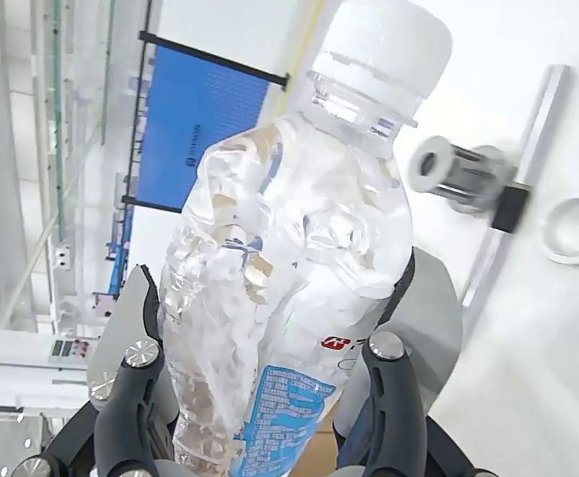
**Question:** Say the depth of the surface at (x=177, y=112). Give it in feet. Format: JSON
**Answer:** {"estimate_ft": 9.7}

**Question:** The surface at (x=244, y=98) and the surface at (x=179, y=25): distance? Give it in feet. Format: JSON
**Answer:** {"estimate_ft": 2.3}

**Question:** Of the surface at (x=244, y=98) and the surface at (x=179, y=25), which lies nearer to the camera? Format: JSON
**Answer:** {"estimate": "surface at (x=179, y=25)"}

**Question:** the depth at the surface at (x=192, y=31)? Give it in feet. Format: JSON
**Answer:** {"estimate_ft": 8.6}

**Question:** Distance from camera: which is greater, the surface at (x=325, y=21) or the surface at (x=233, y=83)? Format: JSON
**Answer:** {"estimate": "surface at (x=233, y=83)"}

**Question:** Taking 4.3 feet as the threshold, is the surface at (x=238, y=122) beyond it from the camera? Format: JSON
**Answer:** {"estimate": true}

